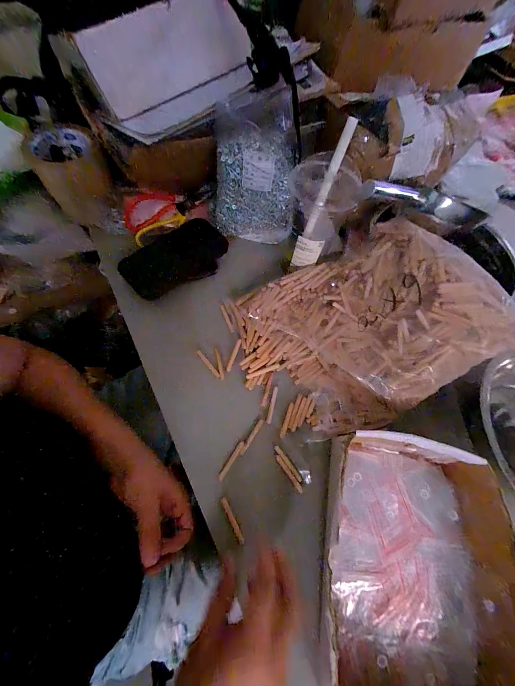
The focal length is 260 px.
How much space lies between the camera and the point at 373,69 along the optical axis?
17.74 inches

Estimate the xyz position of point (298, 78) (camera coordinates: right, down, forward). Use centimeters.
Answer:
(6.6, -42.6, 41.5)

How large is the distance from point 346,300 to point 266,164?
22.3 centimetres

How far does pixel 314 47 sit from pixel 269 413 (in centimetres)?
55.7

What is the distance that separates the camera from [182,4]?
0.32 meters

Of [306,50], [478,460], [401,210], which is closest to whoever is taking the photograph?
[478,460]

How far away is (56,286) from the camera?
47.7 centimetres

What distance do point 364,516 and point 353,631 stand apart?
0.329ft

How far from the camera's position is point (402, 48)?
43.0 cm

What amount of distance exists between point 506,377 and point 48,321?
768 millimetres

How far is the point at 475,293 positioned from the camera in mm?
319

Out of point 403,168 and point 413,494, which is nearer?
point 413,494

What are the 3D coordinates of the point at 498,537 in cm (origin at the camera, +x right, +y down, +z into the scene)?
(27.3, 21.9, 29.7)

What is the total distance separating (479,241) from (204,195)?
434 mm

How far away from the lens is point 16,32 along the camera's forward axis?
0.36m

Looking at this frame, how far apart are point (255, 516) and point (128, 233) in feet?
1.57

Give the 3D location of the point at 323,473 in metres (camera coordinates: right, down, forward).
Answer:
(0.083, 0.159, 0.326)

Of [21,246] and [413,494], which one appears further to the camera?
[21,246]

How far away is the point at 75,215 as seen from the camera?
1.428 feet

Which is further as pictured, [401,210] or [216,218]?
[216,218]

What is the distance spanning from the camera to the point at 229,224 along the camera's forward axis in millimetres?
448

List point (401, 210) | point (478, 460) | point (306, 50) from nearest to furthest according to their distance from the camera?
point (478, 460)
point (401, 210)
point (306, 50)

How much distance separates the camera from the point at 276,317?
0.39m
